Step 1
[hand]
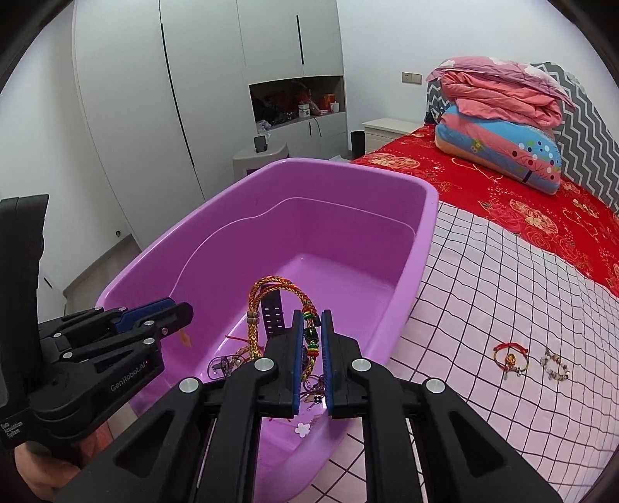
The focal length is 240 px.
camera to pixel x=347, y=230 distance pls 36.7 cm.
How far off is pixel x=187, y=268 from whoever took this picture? 26.3 cm.
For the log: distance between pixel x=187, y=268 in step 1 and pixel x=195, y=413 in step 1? 24.0 cm.
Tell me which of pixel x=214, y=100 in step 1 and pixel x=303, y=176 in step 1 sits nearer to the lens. Pixel x=303, y=176 in step 1.
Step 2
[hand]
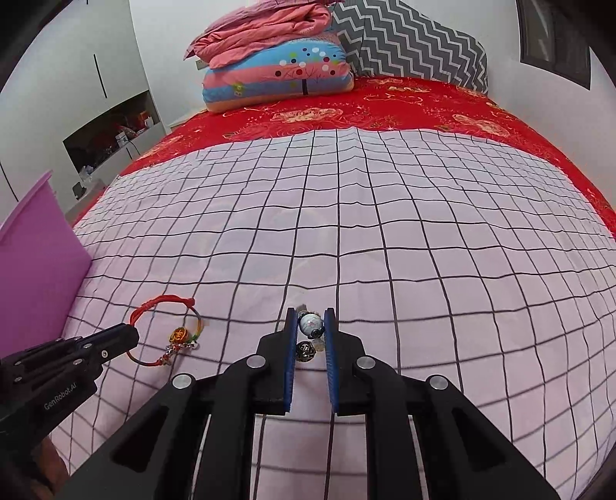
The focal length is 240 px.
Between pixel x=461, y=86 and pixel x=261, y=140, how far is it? 146.3 cm.
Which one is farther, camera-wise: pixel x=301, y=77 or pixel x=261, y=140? Pixel x=301, y=77.
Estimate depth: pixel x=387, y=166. 32.9 cm.
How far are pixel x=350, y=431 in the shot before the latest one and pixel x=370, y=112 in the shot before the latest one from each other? 226.5 cm.
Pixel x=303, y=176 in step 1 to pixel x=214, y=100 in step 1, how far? 125.0 cm.
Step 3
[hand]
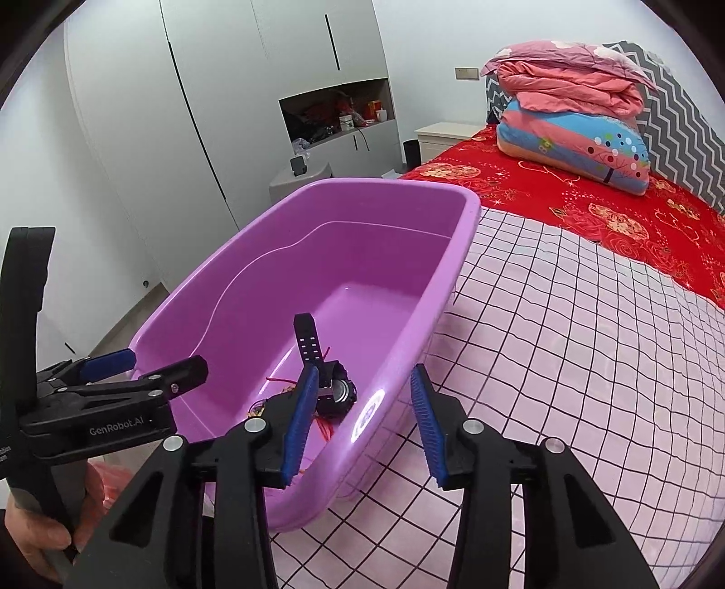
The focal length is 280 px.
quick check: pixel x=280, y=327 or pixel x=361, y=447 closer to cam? Pixel x=361, y=447.
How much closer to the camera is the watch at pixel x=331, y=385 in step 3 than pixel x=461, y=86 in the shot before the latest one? 67.2 cm.
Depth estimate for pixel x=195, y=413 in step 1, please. 5.6 cm.
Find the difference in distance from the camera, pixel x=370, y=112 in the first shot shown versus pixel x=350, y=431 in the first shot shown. 156.1 cm.
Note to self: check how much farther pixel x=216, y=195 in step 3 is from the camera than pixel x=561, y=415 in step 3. 95.7 cm.
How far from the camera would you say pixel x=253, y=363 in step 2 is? 7.7 cm.
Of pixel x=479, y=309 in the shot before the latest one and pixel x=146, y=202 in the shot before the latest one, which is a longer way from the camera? Pixel x=146, y=202 in the shot before the latest one.
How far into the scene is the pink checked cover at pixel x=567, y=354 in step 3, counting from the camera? 30.7 cm.
